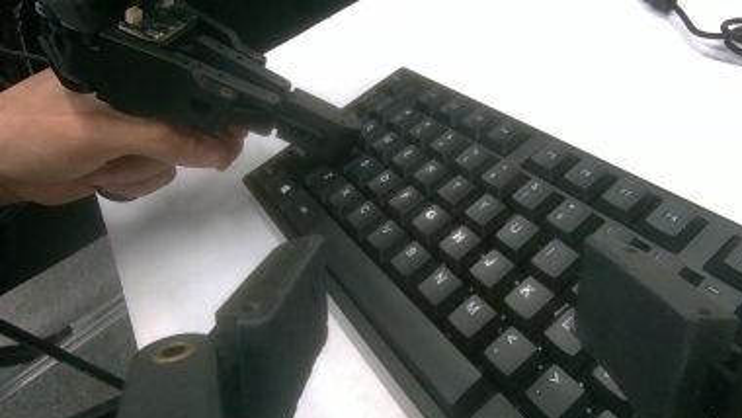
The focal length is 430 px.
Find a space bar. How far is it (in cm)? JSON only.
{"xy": [450, 377], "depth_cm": 14.4}
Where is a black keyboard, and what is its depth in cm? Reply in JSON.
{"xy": [463, 204], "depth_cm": 19.1}
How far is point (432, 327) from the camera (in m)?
0.16
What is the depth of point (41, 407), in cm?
97.6
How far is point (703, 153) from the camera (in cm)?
20.0
